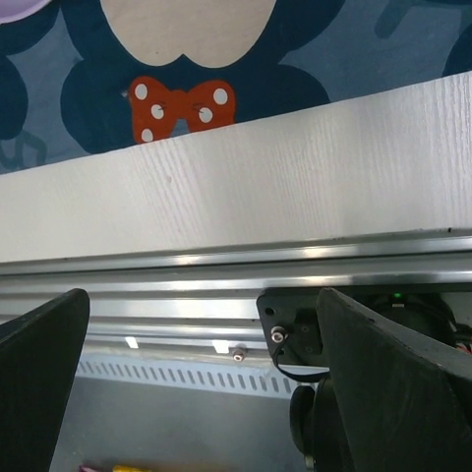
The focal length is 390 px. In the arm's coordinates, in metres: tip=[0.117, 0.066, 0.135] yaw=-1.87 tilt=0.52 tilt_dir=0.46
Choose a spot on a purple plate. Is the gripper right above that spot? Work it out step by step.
Purple plate: pixel (7, 14)
Where the gripper would land: (276, 181)
Gap right in the image ≈ -0.173 m
Gap up in the image ≈ 0.096 m
Image right, in the arm's axes = (cos(yaw), sin(yaw)) = (cos(-1.87), sin(-1.87)) = (-0.295, -0.956)
Image up, in the arm's axes = (-sin(yaw), cos(yaw)) = (0.956, -0.295)
Move = gap right · image right + gap up · image up = -0.173 · (-0.295, -0.956) + 0.096 · (0.956, -0.295) = (0.143, 0.137) m
Target = tip + move = (0.117, 0.066) + (0.143, 0.137) = (0.260, 0.203) m
Distance to move = √(0.143² + 0.137²) = 0.198 m
Lined up (within 0.02 m)? 0.198 ≥ 0.02, so no
